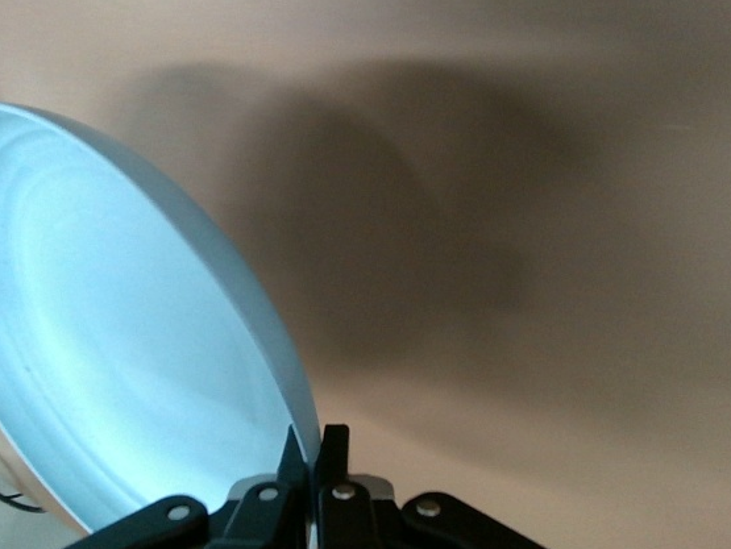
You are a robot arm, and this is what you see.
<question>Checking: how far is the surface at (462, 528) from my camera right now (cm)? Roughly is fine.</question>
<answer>10 cm</answer>
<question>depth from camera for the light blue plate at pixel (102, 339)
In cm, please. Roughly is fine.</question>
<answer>20 cm</answer>
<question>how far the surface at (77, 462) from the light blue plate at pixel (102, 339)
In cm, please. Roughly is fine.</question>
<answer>6 cm</answer>
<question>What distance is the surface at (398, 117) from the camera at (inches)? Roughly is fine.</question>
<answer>8 in</answer>
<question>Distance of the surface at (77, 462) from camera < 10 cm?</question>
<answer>no</answer>
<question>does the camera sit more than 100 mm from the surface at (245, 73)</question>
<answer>yes</answer>
